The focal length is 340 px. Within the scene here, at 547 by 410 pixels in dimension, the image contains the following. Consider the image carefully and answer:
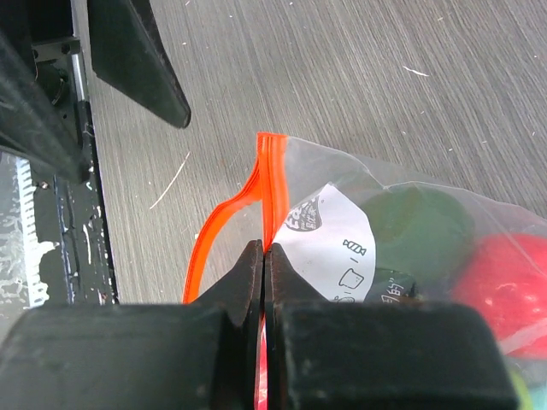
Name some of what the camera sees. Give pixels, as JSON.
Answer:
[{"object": "whitish label", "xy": [329, 235]}]

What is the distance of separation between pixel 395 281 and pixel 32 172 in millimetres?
473

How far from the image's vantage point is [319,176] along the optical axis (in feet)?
1.070

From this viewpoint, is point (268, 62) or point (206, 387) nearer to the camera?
point (206, 387)

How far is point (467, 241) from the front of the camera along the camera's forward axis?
27.9cm

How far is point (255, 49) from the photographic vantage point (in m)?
0.375

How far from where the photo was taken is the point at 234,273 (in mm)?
104

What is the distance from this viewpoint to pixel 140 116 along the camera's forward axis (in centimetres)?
41.2

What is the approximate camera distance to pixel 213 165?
0.368m

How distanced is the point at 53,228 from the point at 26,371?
0.466 m

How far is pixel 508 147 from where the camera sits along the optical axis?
0.924ft

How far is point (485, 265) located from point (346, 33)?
257 mm

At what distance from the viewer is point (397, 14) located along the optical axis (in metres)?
0.330

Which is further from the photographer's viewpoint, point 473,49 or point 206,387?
point 473,49

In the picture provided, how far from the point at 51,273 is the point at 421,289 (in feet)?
1.375

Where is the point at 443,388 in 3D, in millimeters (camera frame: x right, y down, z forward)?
(16, 16, 30)

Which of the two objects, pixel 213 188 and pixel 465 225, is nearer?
pixel 465 225

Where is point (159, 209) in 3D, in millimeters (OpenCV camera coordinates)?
(-124, 1, 381)
